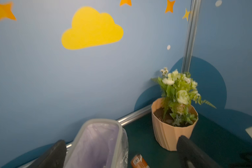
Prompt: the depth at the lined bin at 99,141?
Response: Depth: 15.5 inches.

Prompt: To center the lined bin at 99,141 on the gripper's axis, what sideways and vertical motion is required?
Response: You'd go 2.8 inches to the left and 11.0 inches down.

